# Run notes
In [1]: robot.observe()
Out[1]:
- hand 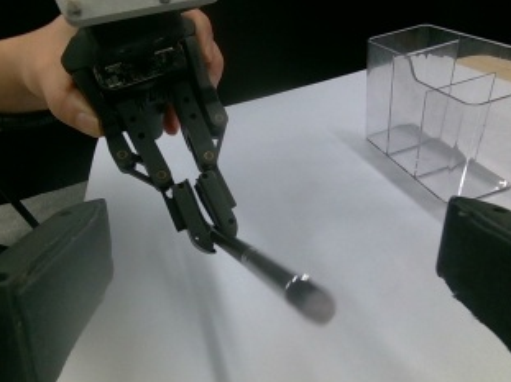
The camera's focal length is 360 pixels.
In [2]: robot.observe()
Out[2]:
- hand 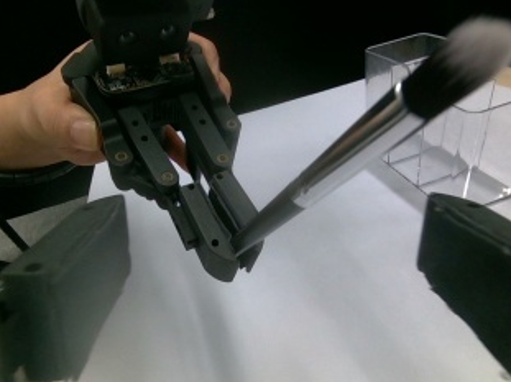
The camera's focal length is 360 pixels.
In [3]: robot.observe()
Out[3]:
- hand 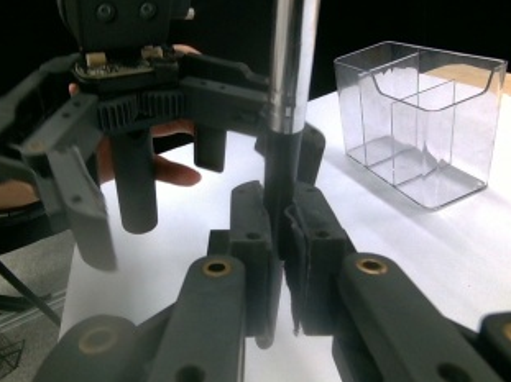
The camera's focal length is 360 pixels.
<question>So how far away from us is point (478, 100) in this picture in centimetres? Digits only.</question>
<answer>24.0</answer>
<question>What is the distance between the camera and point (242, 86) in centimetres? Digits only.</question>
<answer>18.2</answer>
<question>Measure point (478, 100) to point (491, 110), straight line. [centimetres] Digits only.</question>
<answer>1.6</answer>
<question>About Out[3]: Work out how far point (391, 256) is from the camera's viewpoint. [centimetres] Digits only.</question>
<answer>25.4</answer>
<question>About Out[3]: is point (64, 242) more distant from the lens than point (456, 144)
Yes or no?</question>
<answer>Yes</answer>
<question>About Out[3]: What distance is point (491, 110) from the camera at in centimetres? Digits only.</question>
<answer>24.7</answer>
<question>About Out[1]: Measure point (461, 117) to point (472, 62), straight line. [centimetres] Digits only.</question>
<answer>7.6</answer>
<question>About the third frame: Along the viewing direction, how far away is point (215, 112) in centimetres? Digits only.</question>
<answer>17.0</answer>
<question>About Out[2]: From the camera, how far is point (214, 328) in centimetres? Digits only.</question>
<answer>23.2</answer>
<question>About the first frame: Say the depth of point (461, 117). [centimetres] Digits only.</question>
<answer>23.4</answer>
